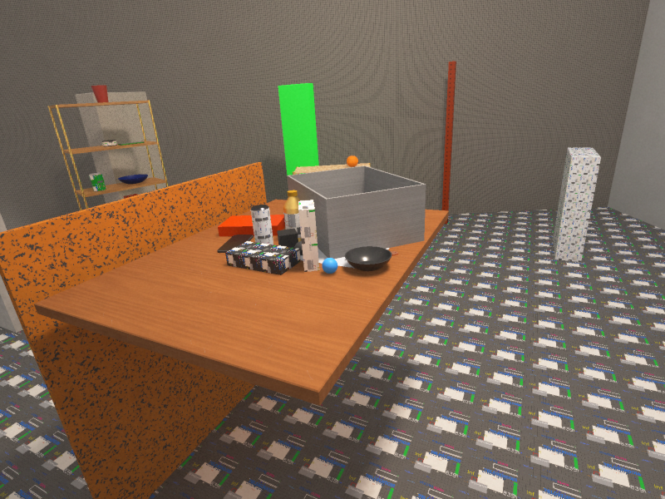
Measured from the camera, the point at (588, 374) is 1808 millimetres away.
The bowl @ (368, 257) has a depth from the camera of 1026 millimetres.
The distance from the camera to the ball @ (329, 265) is 946 millimetres.
From the lens, the box @ (308, 235) is about 952 millimetres away.
The image puts the point at (332, 414) at a depth of 1673 millimetres.
The distance from the camera to the point at (352, 160) minus the distance to the point at (258, 265) comes out to 1571 millimetres.
